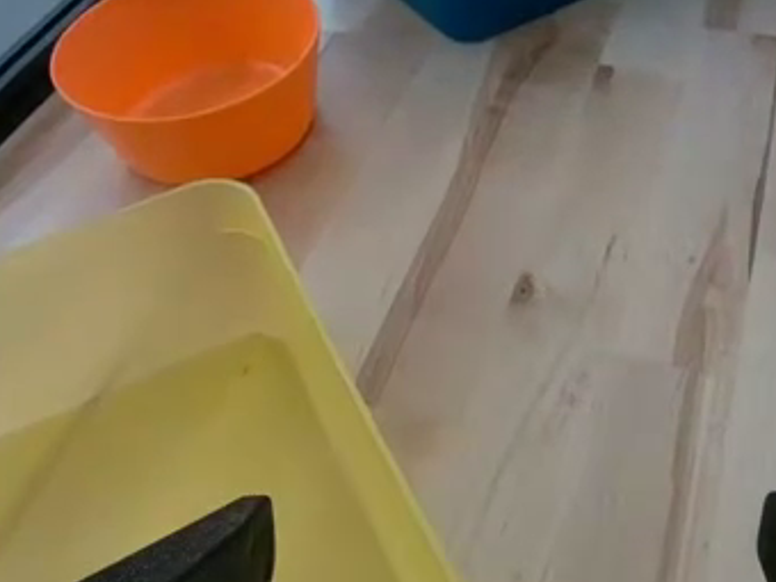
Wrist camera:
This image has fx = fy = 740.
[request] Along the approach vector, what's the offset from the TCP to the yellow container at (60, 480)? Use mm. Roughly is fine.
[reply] That'd be 136mm.
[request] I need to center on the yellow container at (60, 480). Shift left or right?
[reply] left
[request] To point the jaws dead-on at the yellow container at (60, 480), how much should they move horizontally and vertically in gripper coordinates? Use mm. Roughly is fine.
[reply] Move the gripper 148mm to the left and 61mm down.
